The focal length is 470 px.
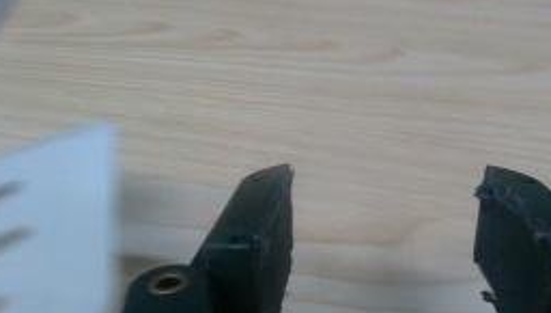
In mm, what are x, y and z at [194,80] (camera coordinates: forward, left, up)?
(219, 35, 34)

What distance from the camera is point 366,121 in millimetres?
194

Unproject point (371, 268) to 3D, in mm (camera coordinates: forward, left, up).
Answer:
(149, -31, -37)

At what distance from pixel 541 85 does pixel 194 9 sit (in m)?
0.178

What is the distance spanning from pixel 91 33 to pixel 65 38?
12mm

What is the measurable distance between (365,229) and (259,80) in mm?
91

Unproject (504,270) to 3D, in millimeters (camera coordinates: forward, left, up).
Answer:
(79, -42, -21)

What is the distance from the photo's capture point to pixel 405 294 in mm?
141

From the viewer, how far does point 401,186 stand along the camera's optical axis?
170 mm

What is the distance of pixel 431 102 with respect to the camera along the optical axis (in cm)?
19.9

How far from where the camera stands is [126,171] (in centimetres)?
18.6

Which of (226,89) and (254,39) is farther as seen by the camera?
(254,39)

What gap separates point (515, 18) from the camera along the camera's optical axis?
0.779ft

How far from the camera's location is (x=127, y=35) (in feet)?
0.808

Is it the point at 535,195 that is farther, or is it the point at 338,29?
the point at 338,29

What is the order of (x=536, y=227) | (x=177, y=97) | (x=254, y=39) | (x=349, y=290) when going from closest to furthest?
(x=536, y=227), (x=349, y=290), (x=177, y=97), (x=254, y=39)

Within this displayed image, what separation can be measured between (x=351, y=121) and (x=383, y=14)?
8.3cm

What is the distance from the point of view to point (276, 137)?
19.2 cm

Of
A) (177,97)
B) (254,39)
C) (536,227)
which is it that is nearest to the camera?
(536,227)

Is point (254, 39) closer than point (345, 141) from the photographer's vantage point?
No

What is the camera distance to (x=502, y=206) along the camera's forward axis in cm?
8.1

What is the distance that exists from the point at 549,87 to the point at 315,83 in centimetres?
10.7

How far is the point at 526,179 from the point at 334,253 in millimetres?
79
